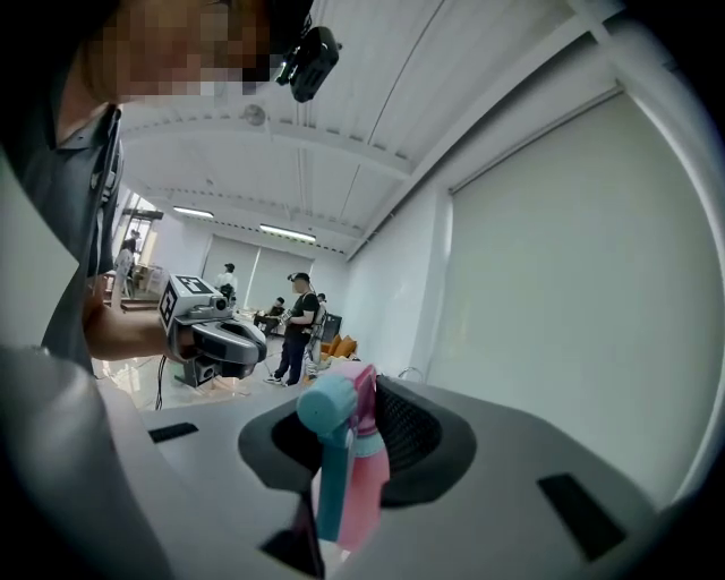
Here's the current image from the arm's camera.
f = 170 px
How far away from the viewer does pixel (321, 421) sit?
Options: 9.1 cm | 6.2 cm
6.2 cm
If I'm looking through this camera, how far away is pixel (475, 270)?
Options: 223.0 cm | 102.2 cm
102.2 cm
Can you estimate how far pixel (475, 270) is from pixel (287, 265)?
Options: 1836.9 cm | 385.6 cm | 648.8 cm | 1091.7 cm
385.6 cm
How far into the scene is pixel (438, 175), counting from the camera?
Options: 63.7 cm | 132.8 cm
132.8 cm
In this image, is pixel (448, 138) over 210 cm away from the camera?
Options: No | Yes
No
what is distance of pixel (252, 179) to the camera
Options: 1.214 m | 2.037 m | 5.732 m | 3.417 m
2.037 m
